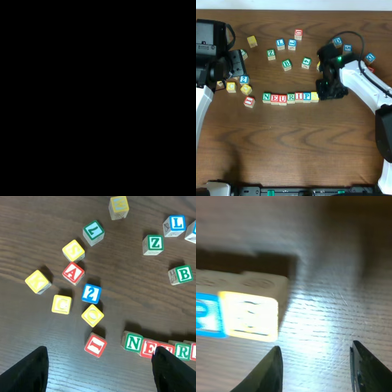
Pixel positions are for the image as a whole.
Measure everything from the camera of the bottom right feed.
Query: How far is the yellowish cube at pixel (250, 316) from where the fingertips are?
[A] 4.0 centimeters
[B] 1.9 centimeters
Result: A
